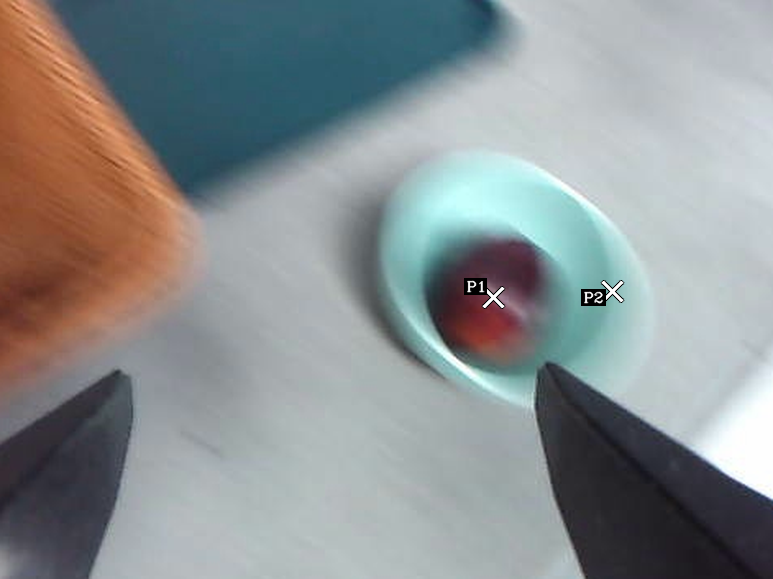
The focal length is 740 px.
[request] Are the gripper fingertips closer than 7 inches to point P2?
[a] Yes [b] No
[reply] [b]
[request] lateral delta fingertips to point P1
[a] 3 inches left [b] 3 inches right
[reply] [b]
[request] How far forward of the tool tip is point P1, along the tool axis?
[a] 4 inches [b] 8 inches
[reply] [b]
